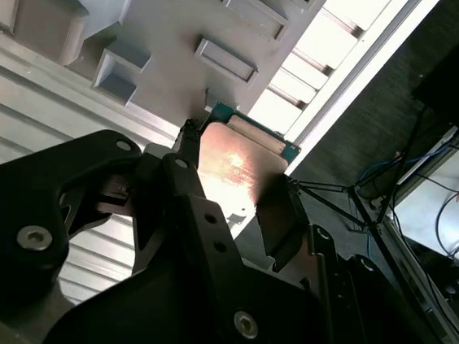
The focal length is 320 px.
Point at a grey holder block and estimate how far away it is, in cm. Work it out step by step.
Pixel: (216, 57)
Edge pixels: (197, 46), (253, 80)
Apparent span = sqrt((253 - 197)^2 + (80 - 46)^2) = 66 px
Actual span ≈ 5.7 cm
Distance from the camera = focal length * actual span / apparent span = 320 * 5.7 / 66 = 27.6 cm
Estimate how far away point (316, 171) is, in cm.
135.8
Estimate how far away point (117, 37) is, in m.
0.286
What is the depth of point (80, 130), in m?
0.346
